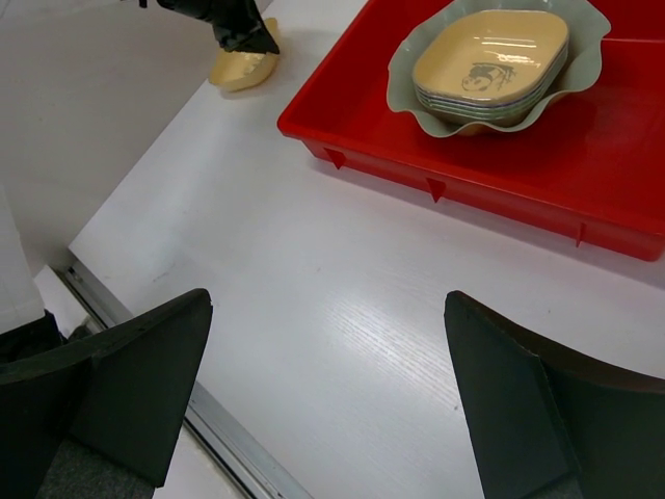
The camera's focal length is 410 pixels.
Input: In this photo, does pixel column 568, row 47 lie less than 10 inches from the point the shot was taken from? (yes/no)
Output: no
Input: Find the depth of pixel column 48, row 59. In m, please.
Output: around 0.610 meters
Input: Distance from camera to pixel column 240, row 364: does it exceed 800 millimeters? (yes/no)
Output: no
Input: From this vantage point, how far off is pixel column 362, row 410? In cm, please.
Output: around 38.0 centimeters
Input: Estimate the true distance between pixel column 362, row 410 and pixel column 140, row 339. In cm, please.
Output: around 31.7 centimeters
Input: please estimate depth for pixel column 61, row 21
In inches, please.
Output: around 23.9 inches
